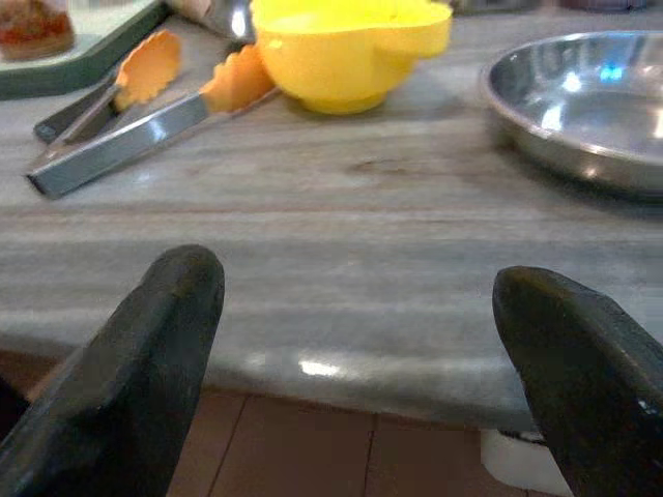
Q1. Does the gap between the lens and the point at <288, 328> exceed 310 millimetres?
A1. no

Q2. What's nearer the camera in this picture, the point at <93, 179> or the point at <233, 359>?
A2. point at <233, 359>

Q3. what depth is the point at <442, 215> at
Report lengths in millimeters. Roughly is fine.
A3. 169

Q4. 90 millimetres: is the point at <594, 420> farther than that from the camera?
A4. no

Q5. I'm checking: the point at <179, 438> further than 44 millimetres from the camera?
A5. yes

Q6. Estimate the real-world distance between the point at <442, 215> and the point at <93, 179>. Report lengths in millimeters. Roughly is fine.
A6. 170

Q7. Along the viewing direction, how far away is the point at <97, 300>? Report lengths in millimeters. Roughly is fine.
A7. 151

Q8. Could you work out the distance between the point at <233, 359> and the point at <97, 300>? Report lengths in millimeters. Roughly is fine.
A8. 60

